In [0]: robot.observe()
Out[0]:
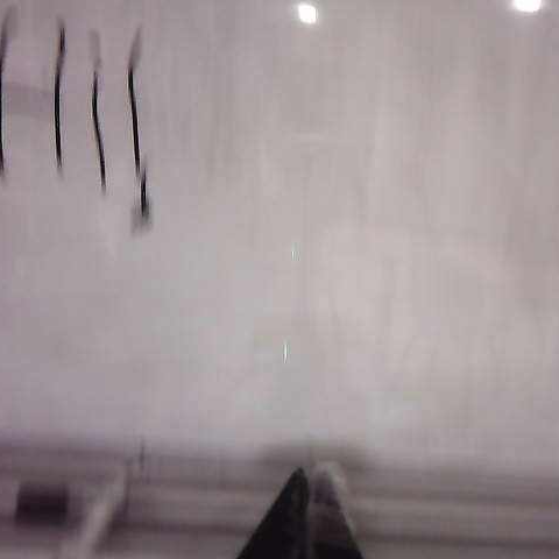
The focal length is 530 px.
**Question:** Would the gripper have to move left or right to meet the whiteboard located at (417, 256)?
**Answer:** Right, that's it.

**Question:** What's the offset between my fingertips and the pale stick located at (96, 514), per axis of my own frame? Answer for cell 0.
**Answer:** About 18.1 cm left, 26.6 cm down and 17.3 cm forward.

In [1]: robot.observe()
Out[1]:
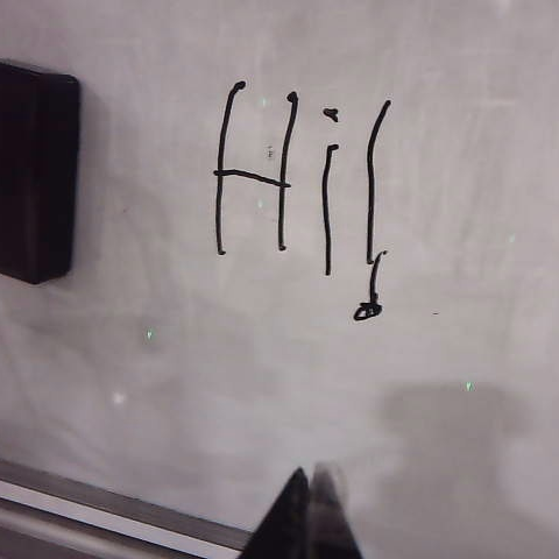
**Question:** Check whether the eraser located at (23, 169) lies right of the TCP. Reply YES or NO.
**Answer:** NO

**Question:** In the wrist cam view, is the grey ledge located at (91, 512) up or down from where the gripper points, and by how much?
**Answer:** Nudge it 27.8 cm down.

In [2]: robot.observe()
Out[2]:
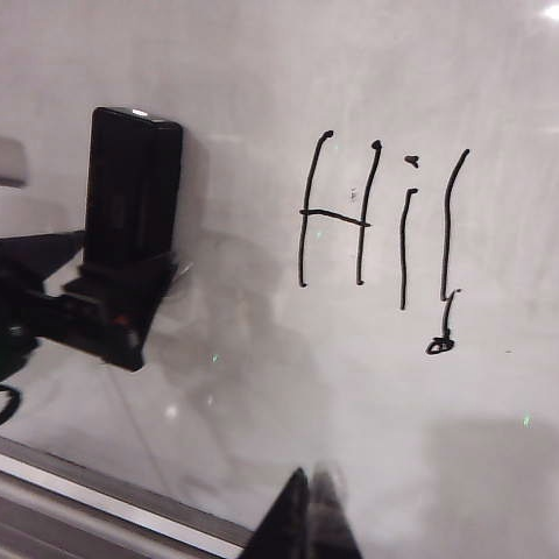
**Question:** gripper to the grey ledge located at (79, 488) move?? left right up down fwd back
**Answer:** 22.6 cm left, 30.2 cm down and 22.1 cm forward from the fingertips.

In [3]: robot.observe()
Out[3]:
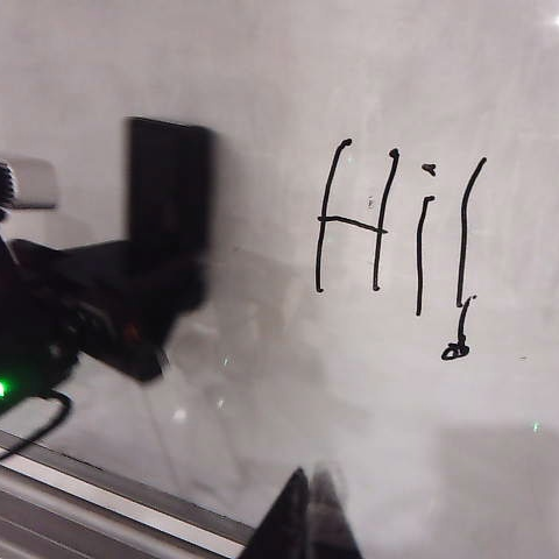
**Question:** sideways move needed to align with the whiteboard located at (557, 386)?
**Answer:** Probably 12.2 cm right.

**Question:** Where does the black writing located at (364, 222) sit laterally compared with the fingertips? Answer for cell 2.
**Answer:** About 1.0 cm right.

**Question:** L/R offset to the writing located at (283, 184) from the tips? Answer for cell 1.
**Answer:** Something like 3.5 cm left.

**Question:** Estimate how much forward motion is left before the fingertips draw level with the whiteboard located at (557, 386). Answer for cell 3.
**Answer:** 16.8 cm from the fingertips.

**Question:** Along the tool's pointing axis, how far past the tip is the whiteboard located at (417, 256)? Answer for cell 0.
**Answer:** Around 29.3 cm to go.

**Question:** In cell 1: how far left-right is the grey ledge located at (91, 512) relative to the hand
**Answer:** My estimate is 19.2 cm left.

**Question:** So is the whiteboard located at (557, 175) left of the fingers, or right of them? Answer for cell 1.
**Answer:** I'm going with right.

